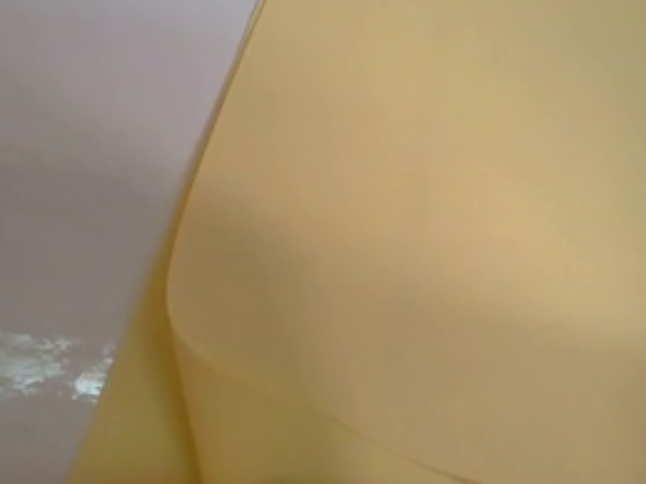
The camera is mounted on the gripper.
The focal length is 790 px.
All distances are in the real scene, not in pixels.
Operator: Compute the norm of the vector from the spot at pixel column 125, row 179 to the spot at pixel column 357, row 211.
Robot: Going straight from the spot at pixel column 125, row 179 to the spot at pixel column 357, row 211 covers 3.1 cm.
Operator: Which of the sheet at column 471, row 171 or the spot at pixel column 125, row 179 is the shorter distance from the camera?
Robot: In the depth comparison of the sheet at column 471, row 171 and the spot at pixel column 125, row 179, the closer one is the spot at pixel column 125, row 179.
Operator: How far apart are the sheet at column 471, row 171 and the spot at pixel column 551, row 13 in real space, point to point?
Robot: The distance from the sheet at column 471, row 171 to the spot at pixel column 551, row 13 is 3.0 cm.
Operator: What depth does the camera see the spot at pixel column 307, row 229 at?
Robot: The depth of the spot at pixel column 307, row 229 is 9.8 cm.
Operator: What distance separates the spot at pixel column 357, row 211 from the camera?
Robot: From where the picture was taken, the spot at pixel column 357, row 211 is about 10.2 cm away.
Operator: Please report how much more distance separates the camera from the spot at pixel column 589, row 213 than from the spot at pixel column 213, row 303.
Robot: Along the optical axis, the spot at pixel column 589, row 213 lies beyond the spot at pixel column 213, row 303 by 3.6 cm.
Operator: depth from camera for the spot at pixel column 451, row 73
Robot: The estimated depth of the spot at pixel column 451, row 73 from the camera is 11.2 cm.
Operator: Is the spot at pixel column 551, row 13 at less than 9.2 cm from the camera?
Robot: Nope.
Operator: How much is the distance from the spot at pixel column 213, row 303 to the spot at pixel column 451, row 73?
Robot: Taking depth into account, the spot at pixel column 213, row 303 and the spot at pixel column 451, row 73 are 4.8 cm apart.
